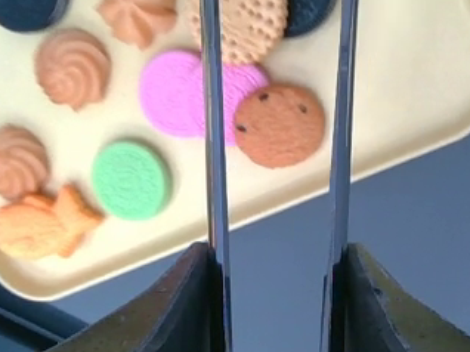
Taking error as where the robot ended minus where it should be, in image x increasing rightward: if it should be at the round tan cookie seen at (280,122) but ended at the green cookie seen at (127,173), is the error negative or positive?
Negative
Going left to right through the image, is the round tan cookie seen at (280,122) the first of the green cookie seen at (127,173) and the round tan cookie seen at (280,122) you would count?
No
